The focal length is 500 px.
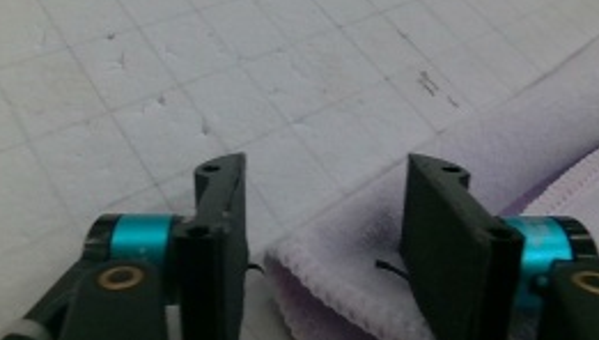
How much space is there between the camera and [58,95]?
0.398ft

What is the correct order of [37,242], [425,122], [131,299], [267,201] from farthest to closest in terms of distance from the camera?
[425,122] > [267,201] > [37,242] > [131,299]

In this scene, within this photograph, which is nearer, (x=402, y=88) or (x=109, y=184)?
(x=109, y=184)

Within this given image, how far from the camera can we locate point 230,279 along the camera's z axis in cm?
7.3

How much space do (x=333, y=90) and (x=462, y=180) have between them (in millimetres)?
63

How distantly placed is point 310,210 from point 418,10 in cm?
10.0

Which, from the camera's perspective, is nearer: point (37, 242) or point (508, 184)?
point (37, 242)

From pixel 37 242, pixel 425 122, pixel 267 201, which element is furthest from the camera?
pixel 425 122

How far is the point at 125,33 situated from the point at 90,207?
5.6 cm

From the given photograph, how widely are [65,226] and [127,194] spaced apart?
1.5 cm

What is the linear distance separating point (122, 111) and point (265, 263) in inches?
2.28

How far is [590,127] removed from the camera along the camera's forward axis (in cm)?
15.3

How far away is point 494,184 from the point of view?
0.128 meters

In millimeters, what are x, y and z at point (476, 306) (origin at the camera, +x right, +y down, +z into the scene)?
(26, 20, 73)

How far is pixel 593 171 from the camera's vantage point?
140 mm

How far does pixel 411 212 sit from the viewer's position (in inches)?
3.90

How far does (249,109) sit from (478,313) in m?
0.083

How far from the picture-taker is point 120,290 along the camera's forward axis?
2.55 inches

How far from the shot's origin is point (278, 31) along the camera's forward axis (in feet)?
0.510

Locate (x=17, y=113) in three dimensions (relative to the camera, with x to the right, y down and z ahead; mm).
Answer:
(-67, -13, 115)

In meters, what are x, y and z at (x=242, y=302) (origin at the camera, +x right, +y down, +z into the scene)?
(-0.010, 0.022, 0.083)

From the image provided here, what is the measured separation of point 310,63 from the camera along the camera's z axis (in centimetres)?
15.2

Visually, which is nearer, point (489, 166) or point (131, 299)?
point (131, 299)
